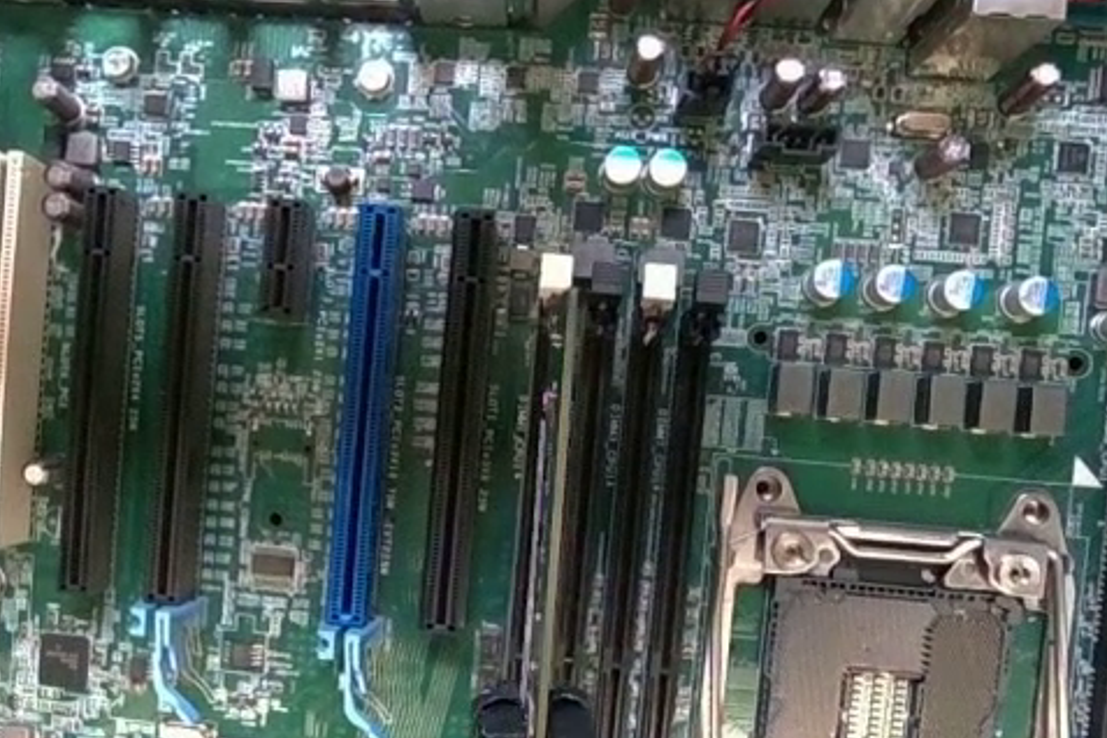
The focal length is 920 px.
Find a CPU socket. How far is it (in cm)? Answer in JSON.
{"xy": [892, 688], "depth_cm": 19.5}
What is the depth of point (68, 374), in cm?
20.8
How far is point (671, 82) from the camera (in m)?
0.197
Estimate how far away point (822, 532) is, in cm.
19.3
